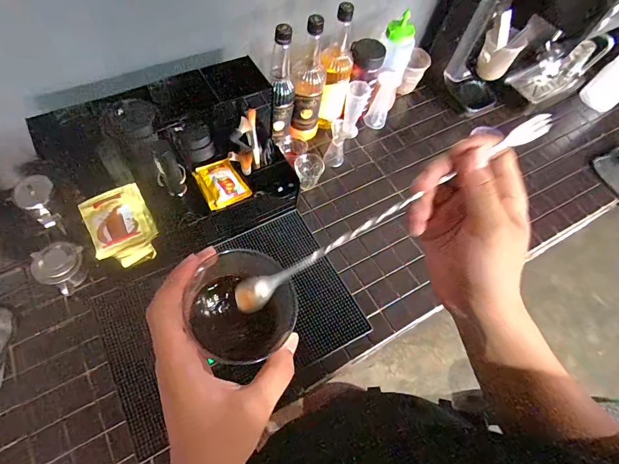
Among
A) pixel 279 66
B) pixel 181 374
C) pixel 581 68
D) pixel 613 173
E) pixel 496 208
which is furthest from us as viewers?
pixel 581 68

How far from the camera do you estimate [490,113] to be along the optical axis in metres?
0.979

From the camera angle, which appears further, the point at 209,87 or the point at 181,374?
the point at 209,87

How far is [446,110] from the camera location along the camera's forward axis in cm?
100.4

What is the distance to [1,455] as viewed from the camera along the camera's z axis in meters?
0.512

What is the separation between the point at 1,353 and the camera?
564 millimetres

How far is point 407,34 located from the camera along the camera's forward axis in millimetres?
787

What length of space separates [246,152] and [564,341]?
1.686m

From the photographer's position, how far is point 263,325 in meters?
0.317

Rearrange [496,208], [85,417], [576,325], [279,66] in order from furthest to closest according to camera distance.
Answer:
[576,325] → [279,66] → [85,417] → [496,208]

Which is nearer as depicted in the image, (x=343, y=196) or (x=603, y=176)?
(x=343, y=196)

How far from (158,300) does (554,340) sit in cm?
186.1

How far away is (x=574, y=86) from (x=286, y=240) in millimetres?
934

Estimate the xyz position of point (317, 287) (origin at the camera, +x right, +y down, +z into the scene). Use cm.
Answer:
(1.3, 10.8, 68.3)

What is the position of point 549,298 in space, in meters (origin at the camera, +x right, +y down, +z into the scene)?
(1.035, 0.289, 1.600)

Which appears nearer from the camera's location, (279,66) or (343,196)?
(279,66)

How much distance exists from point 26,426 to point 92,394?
3.96 inches

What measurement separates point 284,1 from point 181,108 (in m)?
0.337

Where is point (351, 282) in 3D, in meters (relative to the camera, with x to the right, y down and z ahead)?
(0.081, 0.101, 0.714)

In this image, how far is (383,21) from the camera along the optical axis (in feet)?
2.840

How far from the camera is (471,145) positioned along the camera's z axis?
0.252 meters

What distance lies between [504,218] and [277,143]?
58.4cm

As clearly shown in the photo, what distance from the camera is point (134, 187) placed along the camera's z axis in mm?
619
